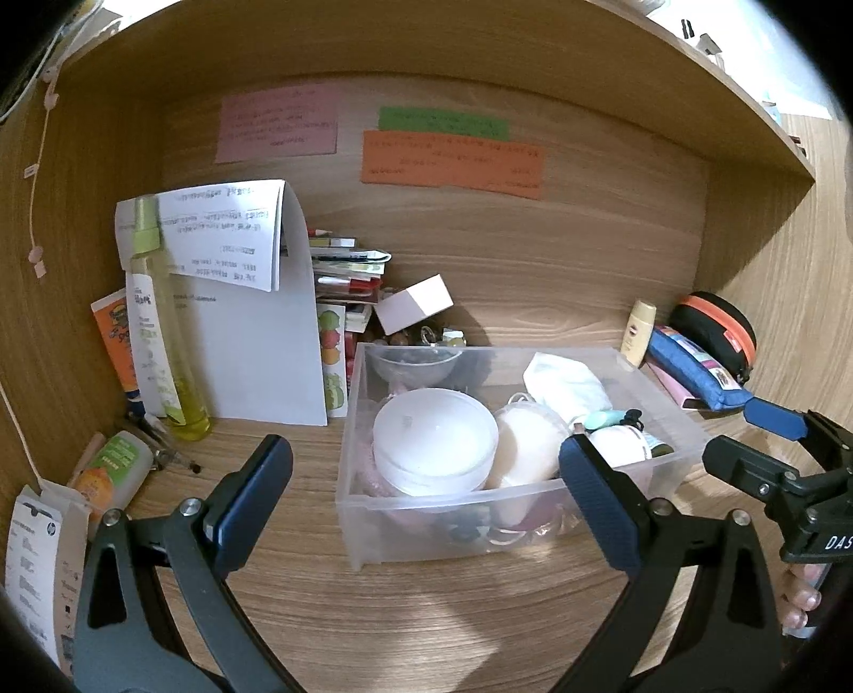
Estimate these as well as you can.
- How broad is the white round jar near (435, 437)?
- 6.2cm
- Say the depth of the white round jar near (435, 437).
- 15.6cm
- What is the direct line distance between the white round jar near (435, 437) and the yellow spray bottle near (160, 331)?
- 22.1cm
